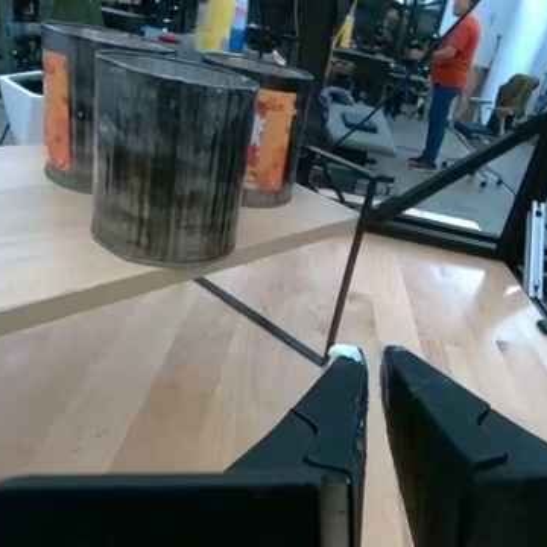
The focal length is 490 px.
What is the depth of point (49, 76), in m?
0.283
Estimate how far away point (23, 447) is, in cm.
29.9
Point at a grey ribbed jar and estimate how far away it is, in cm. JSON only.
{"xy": [173, 105], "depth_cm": 21.5}
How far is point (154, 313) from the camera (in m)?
0.454
